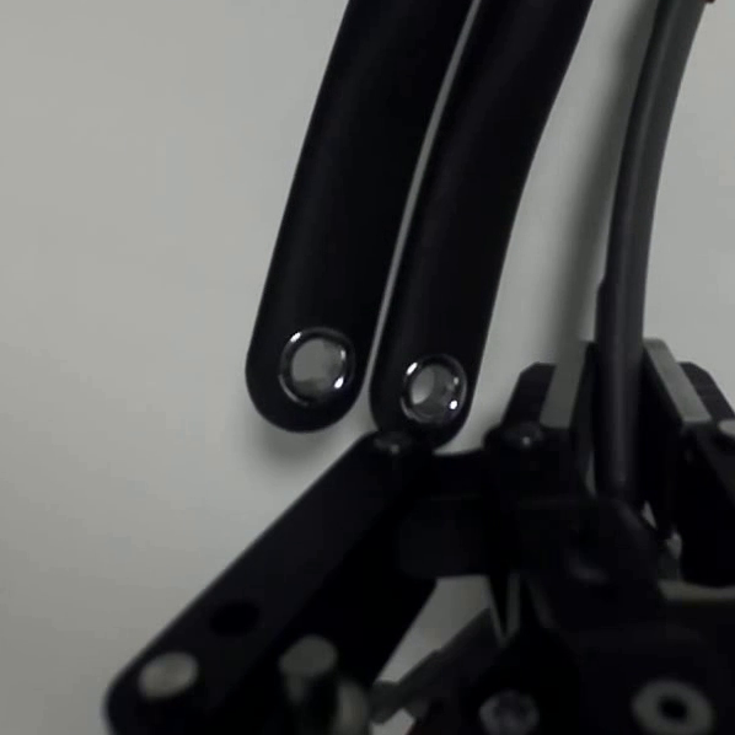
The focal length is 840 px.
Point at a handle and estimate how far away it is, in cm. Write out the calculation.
Pixel: (310, 348)
Edge pixels: (310, 120), (418, 151)
Size in pixels = √((418 − 310)² + (151 − 120)²) = 112 px
True size ≈ 2.2 cm
Depth = focal length × true size ÷ size in pixels = 840 × 2.2 ÷ 112 = 16.5 cm
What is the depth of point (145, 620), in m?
0.207
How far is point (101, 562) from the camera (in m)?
0.210
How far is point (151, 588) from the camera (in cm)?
20.7
